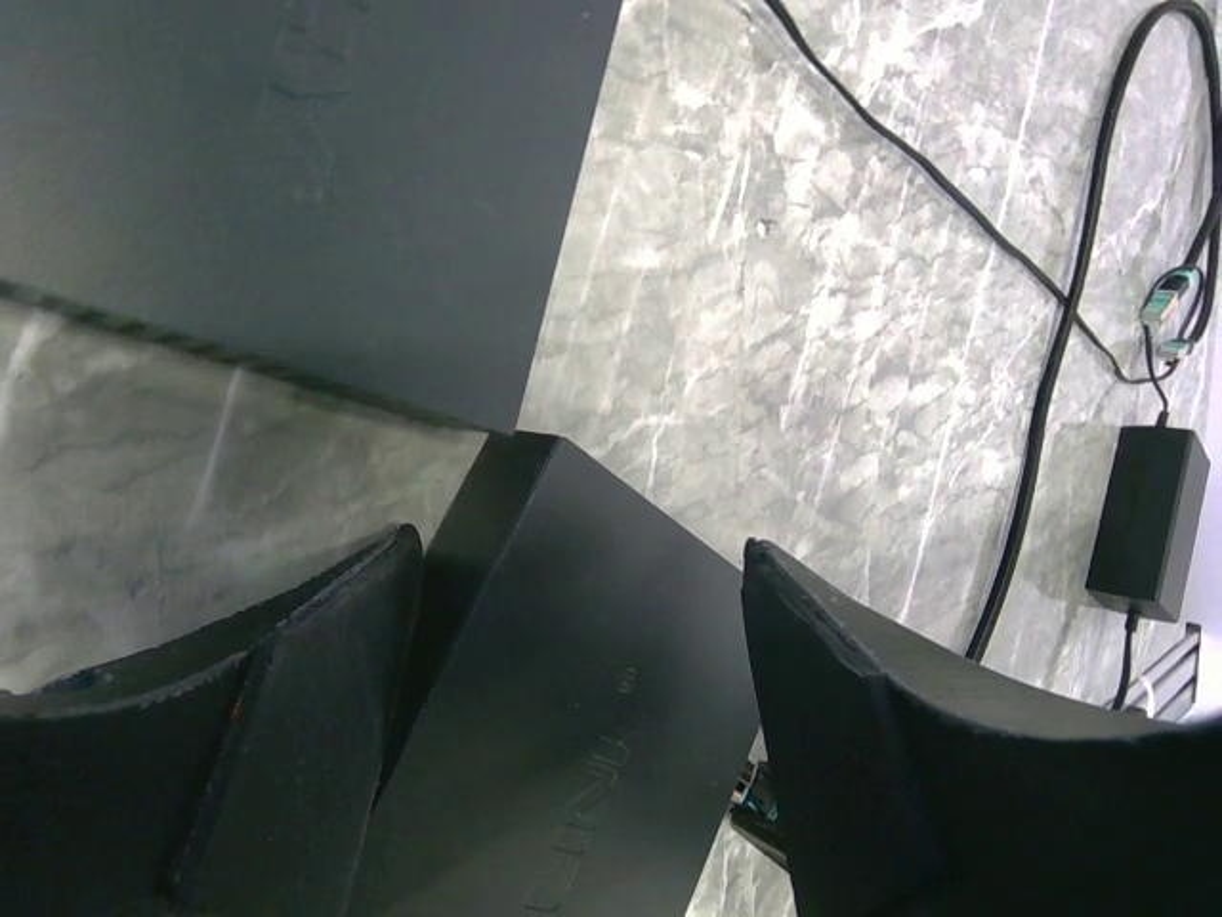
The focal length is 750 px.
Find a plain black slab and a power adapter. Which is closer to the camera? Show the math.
Plain black slab: at (562, 784), depth: about 15.3 cm
Power adapter: at (1159, 469), depth: about 43.0 cm
Compare the depths: 15.3 < 43.0
Closer to the camera: plain black slab
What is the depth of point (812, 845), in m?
0.098
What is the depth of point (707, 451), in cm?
21.0
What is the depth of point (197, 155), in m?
0.099
